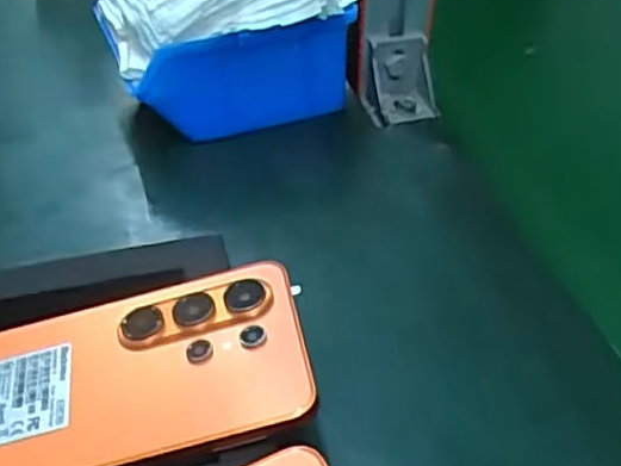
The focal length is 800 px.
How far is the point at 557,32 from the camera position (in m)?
1.131

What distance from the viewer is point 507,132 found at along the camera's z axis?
4.210 ft

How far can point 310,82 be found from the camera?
18.46 inches

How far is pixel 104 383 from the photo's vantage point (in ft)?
0.931

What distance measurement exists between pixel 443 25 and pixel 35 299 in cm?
86.3

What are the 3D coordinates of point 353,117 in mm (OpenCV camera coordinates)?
(26, -71, 499)

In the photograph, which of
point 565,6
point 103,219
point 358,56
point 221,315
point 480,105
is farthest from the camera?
point 480,105

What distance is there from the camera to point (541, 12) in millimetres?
1093

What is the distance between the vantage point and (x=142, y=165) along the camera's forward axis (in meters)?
0.468

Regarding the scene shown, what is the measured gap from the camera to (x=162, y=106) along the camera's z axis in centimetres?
45.6

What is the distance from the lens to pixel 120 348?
0.965ft

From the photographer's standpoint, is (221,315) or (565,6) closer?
(221,315)

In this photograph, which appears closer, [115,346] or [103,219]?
[115,346]

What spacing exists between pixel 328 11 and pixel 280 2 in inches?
1.07

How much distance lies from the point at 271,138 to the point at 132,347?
0.217 metres

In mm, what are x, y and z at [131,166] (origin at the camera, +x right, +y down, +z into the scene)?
(-101, -37, 454)

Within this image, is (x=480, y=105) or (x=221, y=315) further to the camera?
(x=480, y=105)

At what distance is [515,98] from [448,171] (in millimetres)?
827

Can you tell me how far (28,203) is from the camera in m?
0.424

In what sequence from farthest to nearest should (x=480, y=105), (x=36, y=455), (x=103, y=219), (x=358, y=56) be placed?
(x=480, y=105) → (x=358, y=56) → (x=103, y=219) → (x=36, y=455)

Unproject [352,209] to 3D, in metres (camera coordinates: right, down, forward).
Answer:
(0.022, -0.012, 0.425)

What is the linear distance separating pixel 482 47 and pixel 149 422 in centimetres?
97.7

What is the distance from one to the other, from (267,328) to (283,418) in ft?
0.138
